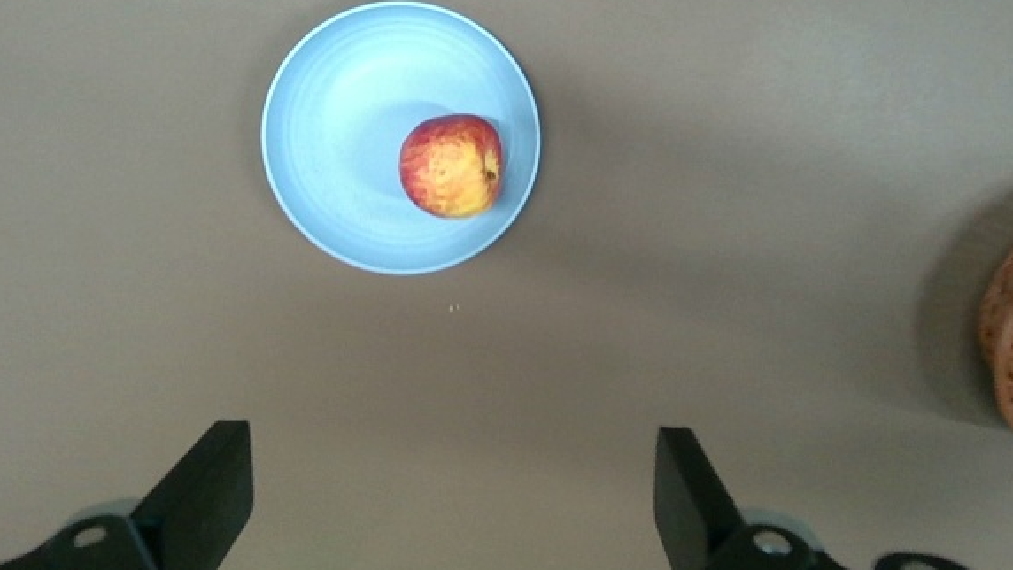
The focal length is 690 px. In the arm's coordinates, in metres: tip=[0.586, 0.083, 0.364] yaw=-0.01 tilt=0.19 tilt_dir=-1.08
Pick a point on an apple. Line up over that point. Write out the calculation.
Apple: at (450, 163)
Going straight down, the gripper lands at: (440, 189)
Error right in the picture ≈ 0.007 m
Error up in the picture ≈ 0.017 m
Picture right, in the arm's axes = (cos(yaw), sin(yaw)) = (cos(-0.01), sin(-0.01)) = (1.000, -0.010)
Picture up, in the arm's axes = (-sin(yaw), cos(yaw)) = (0.010, 1.000)
Move = error right × picture right + error up × picture up = 0.007 × (1.000, -0.010) + 0.017 × (0.010, 1.000) = (0.007, 0.017) m
New position = tip + move = (0.586, 0.083) + (0.007, 0.017) = (0.593, 0.100) m
Distance to move = √(0.007² + 0.017²) = 0.018 m
Already lined up (within 0.02 m)? 0.018 < 0.02, so yes
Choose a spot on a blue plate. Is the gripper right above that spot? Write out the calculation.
Blue plate: at (379, 68)
Going straight down, the gripper lands at: (440, 189)
Error right in the picture ≈ -0.040 m
Error up in the picture ≈ 0.077 m
Picture right, in the arm's axes = (cos(yaw), sin(yaw)) = (cos(-0.01), sin(-0.01)) = (1.000, -0.010)
Picture up, in the arm's axes = (-sin(yaw), cos(yaw)) = (0.010, 1.000)
Move = error right × picture right + error up × picture up = -0.040 × (1.000, -0.010) + 0.077 × (0.010, 1.000) = (-0.039, 0.077) m
New position = tip + move = (0.586, 0.083) + (-0.039, 0.077) = (0.547, 0.160) m
Distance to move = √((-0.039)² + 0.077²) = 0.086 m
Lined up (within 0.02 m)? 0.086 ≥ 0.02, so no
